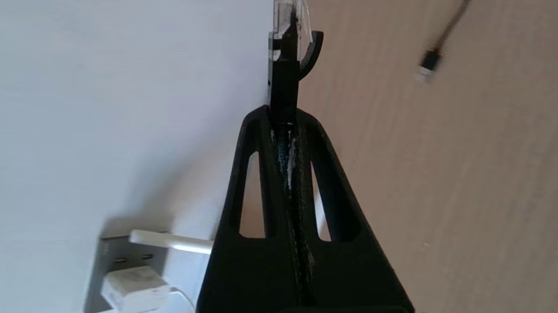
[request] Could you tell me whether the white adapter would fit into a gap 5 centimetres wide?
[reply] no
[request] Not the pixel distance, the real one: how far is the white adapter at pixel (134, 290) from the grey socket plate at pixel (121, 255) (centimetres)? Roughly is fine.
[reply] ~4 centimetres
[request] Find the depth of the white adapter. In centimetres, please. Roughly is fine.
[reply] ~41 centimetres
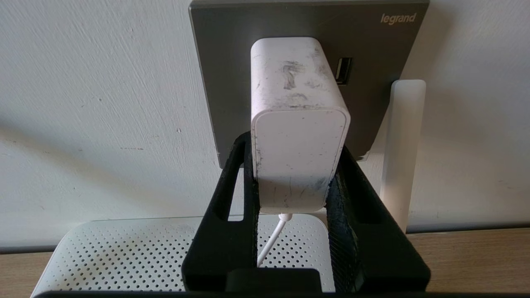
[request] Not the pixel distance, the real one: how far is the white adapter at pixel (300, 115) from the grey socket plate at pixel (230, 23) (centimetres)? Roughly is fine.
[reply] ~5 centimetres
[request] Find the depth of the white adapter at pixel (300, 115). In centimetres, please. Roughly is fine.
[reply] ~8 centimetres
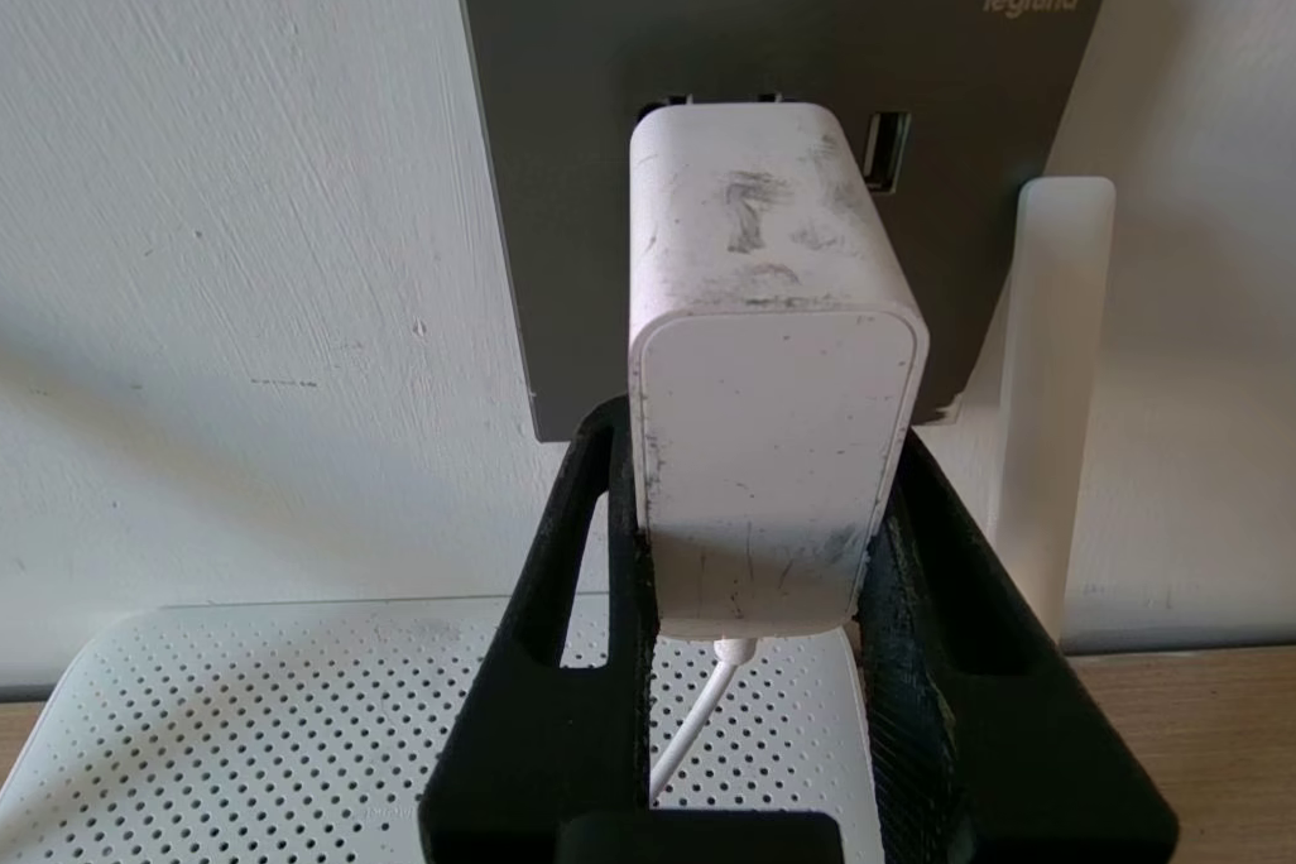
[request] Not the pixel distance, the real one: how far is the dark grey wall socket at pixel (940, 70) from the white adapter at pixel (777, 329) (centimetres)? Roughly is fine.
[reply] ~7 centimetres
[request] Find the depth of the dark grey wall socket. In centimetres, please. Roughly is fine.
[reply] ~12 centimetres
